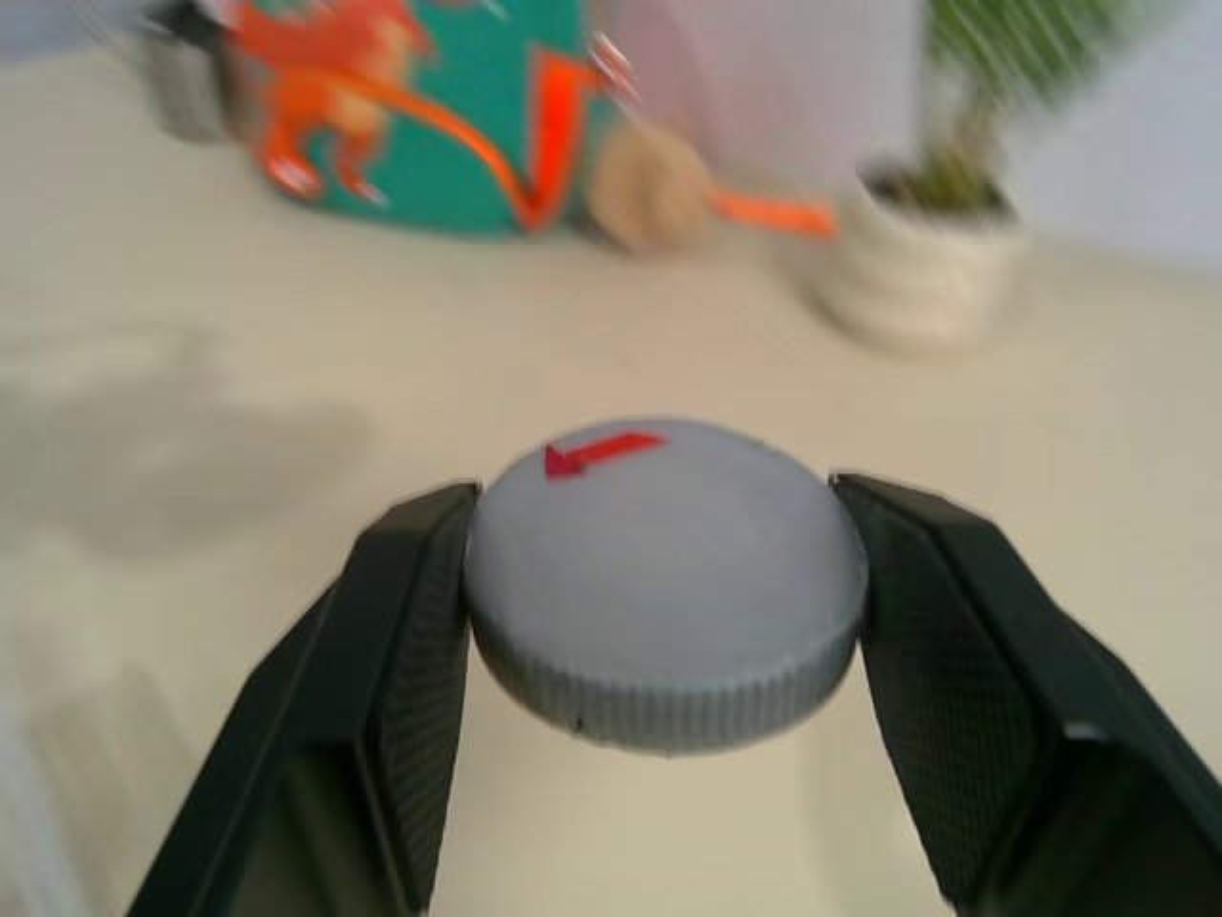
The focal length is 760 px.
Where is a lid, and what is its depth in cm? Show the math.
Pixel: (663, 579)
Edge pixels: (462, 563), (864, 608)
Apparent span = sqrt((864 - 462)^2 + (608 - 563)^2) = 405 px
True span: about 4.6 cm
Distance = focal length * true span / apparent span = 760 * 4.6 / 405 = 8.6 cm
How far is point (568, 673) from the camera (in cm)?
7.5
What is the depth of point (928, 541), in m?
0.076
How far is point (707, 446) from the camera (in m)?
0.108
